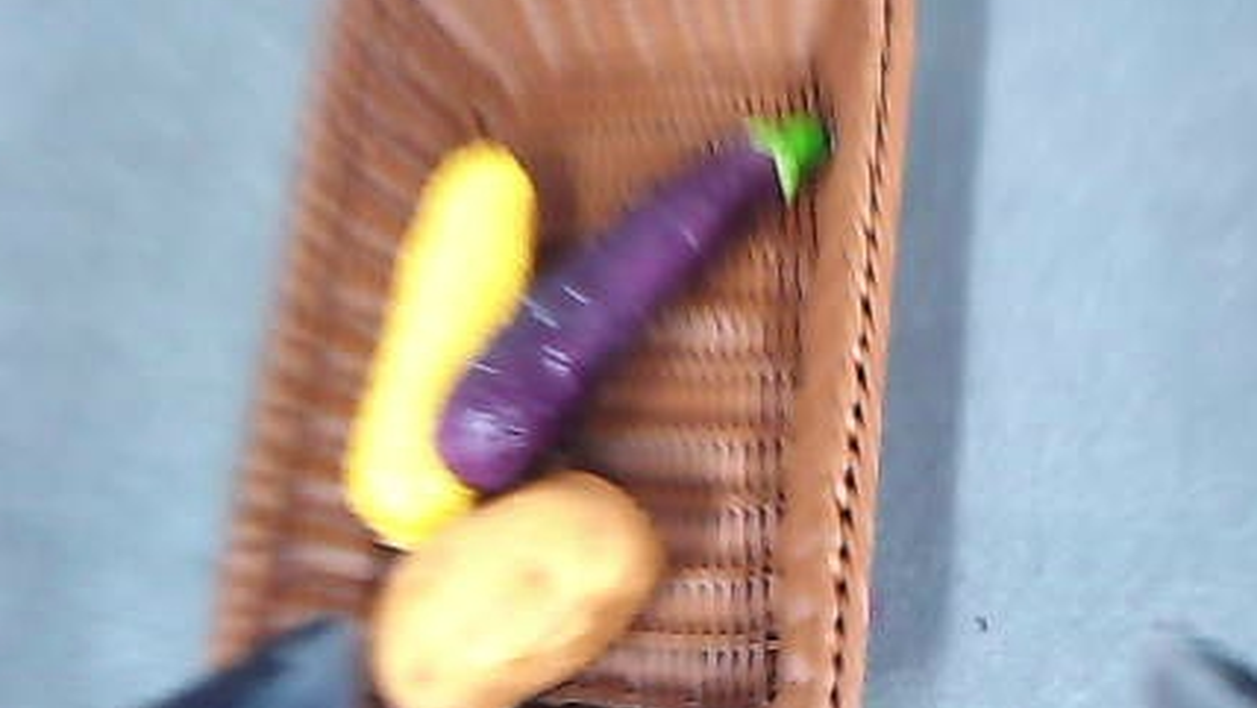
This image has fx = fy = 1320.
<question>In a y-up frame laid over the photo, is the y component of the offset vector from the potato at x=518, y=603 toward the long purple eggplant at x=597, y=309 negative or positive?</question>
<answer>positive</answer>
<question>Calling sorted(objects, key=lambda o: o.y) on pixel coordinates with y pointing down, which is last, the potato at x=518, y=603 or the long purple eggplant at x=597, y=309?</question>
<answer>the potato</answer>
